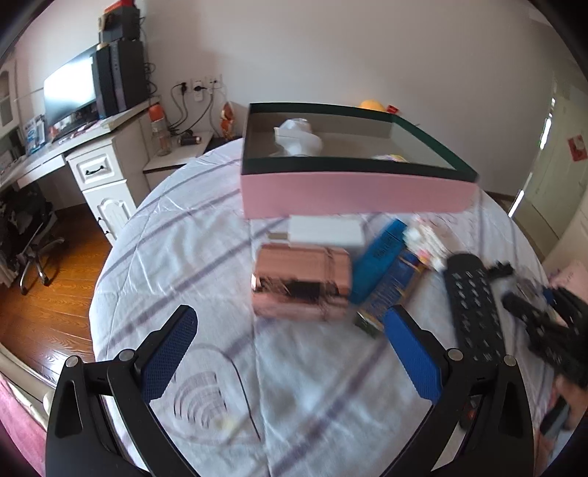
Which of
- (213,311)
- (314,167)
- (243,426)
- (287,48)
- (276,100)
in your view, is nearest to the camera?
(243,426)

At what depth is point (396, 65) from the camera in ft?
3.050

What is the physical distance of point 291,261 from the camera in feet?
0.393

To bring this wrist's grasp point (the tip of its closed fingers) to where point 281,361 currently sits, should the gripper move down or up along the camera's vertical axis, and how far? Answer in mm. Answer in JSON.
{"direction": "down", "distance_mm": 34}

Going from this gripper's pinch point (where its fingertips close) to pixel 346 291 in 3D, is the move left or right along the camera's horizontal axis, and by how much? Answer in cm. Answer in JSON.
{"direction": "right", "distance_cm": 3.0}

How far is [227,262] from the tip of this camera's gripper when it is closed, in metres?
0.061

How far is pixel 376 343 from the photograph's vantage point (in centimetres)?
12.4

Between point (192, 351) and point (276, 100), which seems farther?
point (276, 100)

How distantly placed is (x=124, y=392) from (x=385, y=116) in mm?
482

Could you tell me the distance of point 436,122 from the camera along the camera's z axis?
1.200 meters

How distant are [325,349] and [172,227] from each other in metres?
0.163

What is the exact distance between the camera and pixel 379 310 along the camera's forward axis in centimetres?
12.9

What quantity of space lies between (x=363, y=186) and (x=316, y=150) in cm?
7.1

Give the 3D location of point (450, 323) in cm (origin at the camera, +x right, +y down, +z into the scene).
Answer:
(12.1, 6.2, 13.1)

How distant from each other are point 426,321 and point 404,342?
72mm

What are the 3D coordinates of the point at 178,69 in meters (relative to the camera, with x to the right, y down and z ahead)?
(-0.592, -0.922, 0.839)

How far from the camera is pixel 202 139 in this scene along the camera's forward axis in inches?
41.11

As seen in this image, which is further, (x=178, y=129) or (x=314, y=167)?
(x=178, y=129)

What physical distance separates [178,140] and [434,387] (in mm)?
1304

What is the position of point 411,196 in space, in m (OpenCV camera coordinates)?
(0.127, -0.047, 0.207)

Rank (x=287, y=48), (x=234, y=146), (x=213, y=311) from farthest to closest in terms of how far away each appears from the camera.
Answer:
(x=287, y=48)
(x=234, y=146)
(x=213, y=311)

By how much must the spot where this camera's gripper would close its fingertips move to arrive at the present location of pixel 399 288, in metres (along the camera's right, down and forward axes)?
(0.077, -0.002, 0.010)

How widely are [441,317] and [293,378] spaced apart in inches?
4.60

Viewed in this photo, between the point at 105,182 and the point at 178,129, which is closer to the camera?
the point at 105,182

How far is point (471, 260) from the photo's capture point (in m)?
0.149

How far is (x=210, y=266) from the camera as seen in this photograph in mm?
161

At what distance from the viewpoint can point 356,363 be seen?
0.116m
